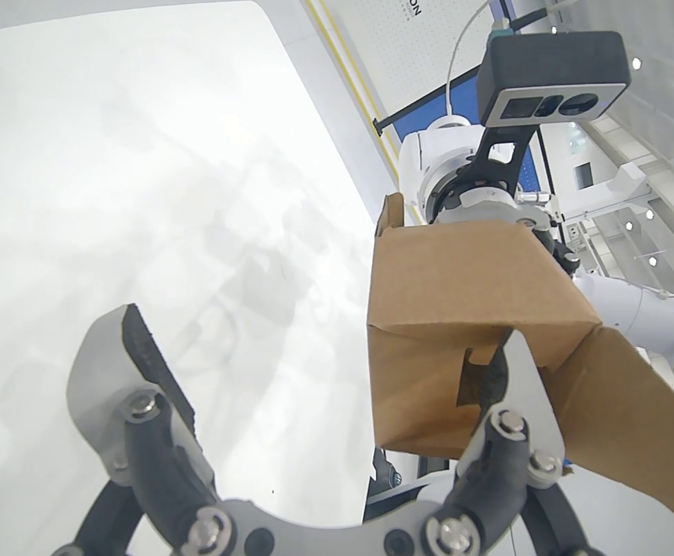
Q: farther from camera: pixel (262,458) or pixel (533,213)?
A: pixel (262,458)
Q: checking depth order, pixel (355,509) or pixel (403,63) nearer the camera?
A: pixel (355,509)
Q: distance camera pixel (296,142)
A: about 52.4 cm
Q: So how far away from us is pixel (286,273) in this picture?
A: about 41.4 cm
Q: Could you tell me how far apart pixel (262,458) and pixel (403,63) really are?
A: about 304.5 cm
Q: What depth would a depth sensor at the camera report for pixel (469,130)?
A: about 32.7 cm
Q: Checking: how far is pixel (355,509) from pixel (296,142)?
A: about 53.2 cm
